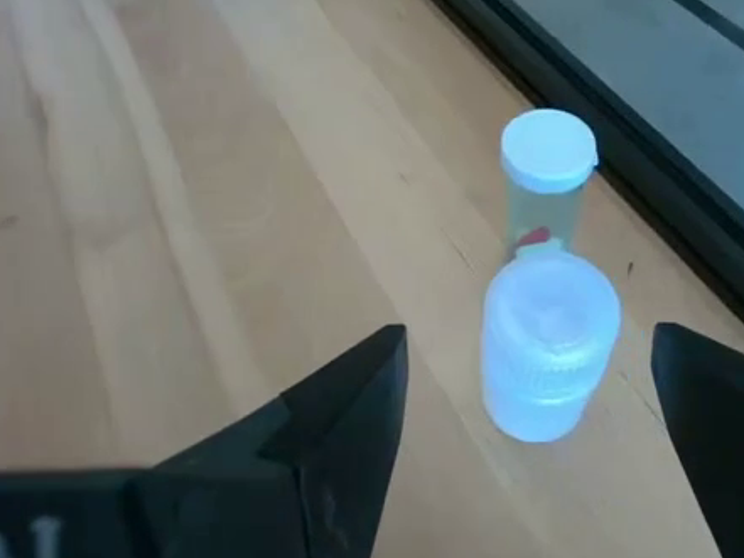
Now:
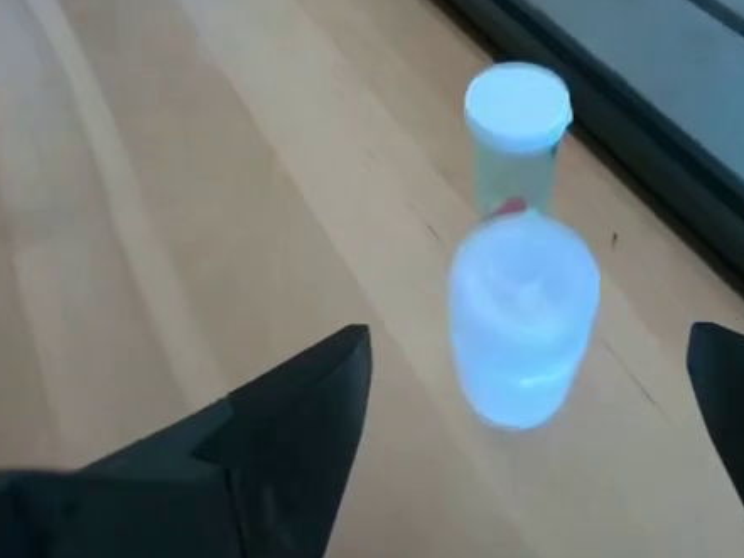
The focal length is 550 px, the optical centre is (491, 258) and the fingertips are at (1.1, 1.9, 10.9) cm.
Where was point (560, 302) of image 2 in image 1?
[582, 331]
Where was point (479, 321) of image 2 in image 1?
[509, 345]
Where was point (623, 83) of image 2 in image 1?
[640, 120]
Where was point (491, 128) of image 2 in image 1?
[525, 170]
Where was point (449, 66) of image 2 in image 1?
[474, 91]
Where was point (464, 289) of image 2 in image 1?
[498, 316]
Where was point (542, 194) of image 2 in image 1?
[567, 230]
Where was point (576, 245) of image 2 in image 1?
[600, 281]
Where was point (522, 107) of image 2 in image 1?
[553, 150]
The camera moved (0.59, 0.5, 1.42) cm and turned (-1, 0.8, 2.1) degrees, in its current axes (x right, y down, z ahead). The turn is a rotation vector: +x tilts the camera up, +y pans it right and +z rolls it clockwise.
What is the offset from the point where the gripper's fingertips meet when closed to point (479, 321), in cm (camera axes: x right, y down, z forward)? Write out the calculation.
In image 1: (509, 345)
Lens distortion: small
With the camera's turn undone = (509, 345) rotated by (1, -0.8, -2.1) degrees = (504, 335)
Shift in x = 504 - 479 = 25 px
Pixels from centre = 504 - 491 = 13 px
Depth = (focal length × move right - pixels from centre × move ahead) / shift = (550 × 0.59 - 13 × 1.42) / 25 = (324.5 - 18.46) / 25 = 306.04 / 25 = 12.2 cm
Right of the camera = (x - centre x) × depth / focal length = (479 - 491) × 12.2 / 550 = -0.3 cm
Down from the camera = (y - centre y) × depth / focal length = (321 - 258) × 12.2 / 550 = 1.4 cm
Offset = (right, down, depth) - fingertips = (-0.3, 1.4, 12.2) - (1.1, 1.9, 10.9) = (-1.4, -0.5, 1.3) cm
Between the fingers? maybe
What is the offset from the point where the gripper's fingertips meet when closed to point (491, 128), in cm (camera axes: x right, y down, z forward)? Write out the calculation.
In image 1: (525, 170)
Lens distortion: small
With the camera's turn undone = (525, 170) rotated by (1, -0.8, -2.1) degrees = (514, 159)
Shift in y = 159 - 128 = 31 px
Pixels from centre = 159 - 258 = -99 px
Depth = (focal length × move down - pixels from centre × move ahead) / shift = (550 × 0.5 - (-99) × 1.42) / 31 = (275 - (-140.58)) / 31 = 415.58 / 31 = 13.4 cm
Right of the camera = (x - centre x) × depth / focal length = (491 - 491) × 13.4 / 550 = 0.0 cm
Down from the camera = (y - centre y) × depth / focal length = (128 - 258) × 13.4 / 550 = -3.2 cm
Offset = (right, down, depth) - fingertips = (0.0, -3.2, 13.4) - (1.1, 1.9, 10.9) = (-1.1, -5.1, 2.5) cm
Between the fingers? no
